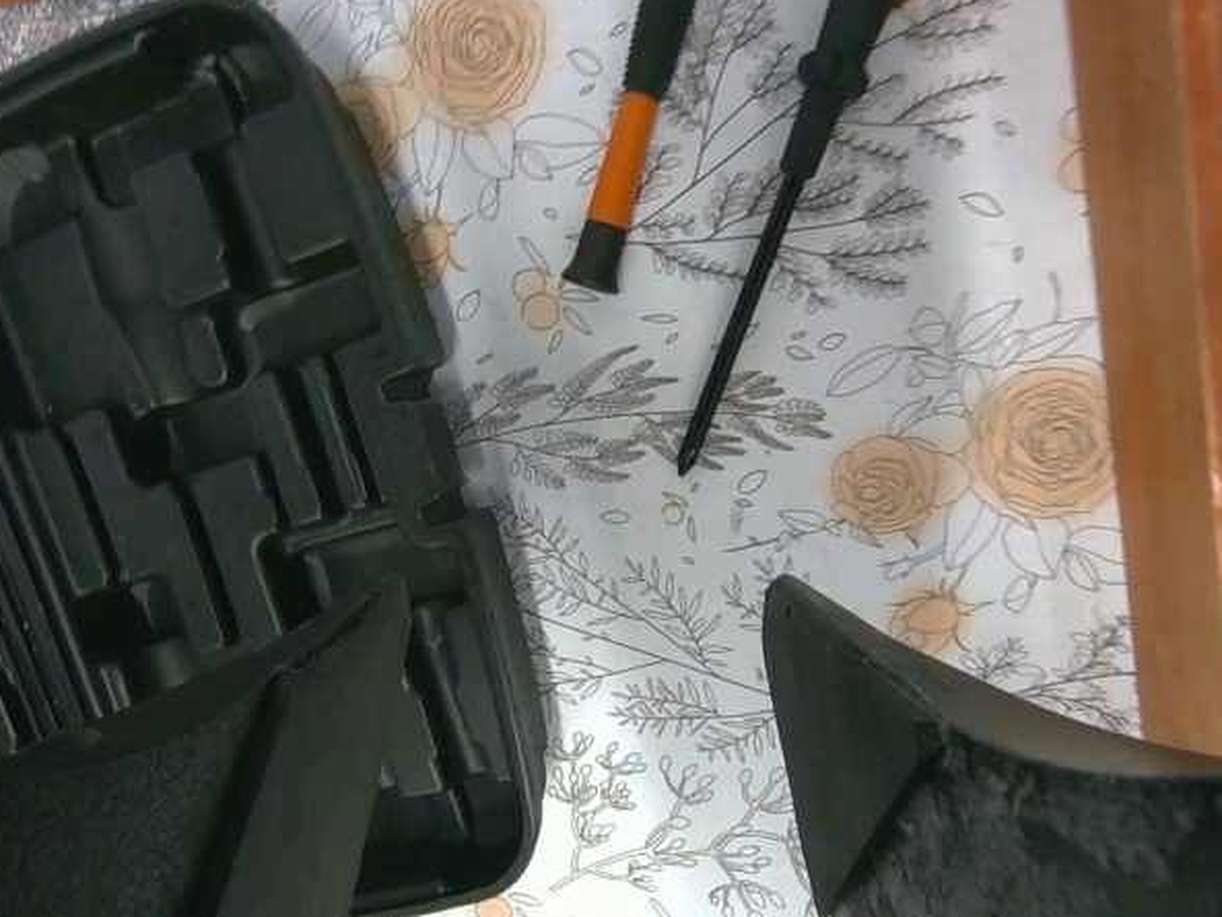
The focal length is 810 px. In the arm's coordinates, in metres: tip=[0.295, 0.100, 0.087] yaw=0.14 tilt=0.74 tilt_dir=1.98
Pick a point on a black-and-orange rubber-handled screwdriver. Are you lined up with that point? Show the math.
Black-and-orange rubber-handled screwdriver: pixel (664, 21)
Spot straight below the gripper: (655, 516)
Gap right in the picture ≈ 0.002 m
Gap up in the picture ≈ 0.125 m
Picture right, in the arm's axes = (cos(yaw), sin(yaw)) = (cos(0.14), sin(0.14)) = (0.990, 0.140)
Picture up, in the arm's axes = (-sin(yaw), cos(yaw)) = (-0.140, 0.990)
Move = gap right × picture right + gap up × picture up = 0.002 × (0.990, 0.140) + 0.125 × (-0.140, 0.990) = (-0.016, 0.124) m
Target = tip + move = (0.295, 0.100) + (-0.016, 0.124) = (0.279, 0.224) m
Length of the move = √((-0.016)² + 0.124²) = 0.125 m
Lined up (within 0.02 m)? 0.125 ≥ 0.02, so no
